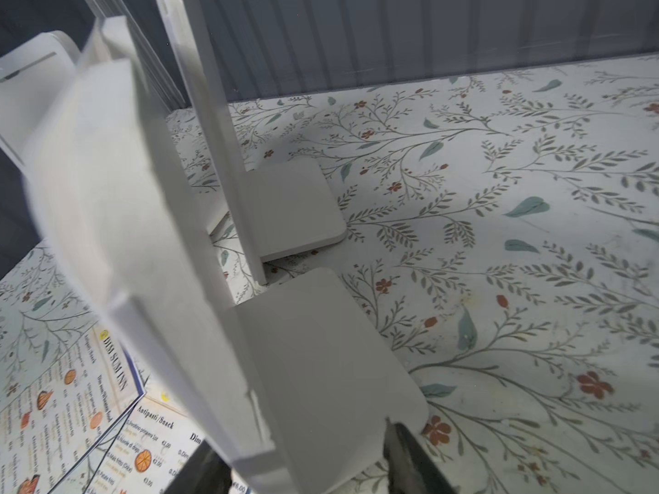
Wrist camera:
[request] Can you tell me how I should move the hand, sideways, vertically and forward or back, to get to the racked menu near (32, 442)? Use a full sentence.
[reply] Measured from the fingertips in the gripper frame, the racked menu near (32, 442) lies 27 centimeters to the left, 18 centimeters down and 13 centimeters forward.
